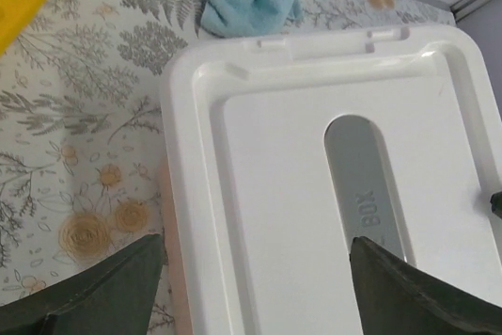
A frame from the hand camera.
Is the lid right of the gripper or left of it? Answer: Right.
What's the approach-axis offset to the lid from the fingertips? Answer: 0.099 m.
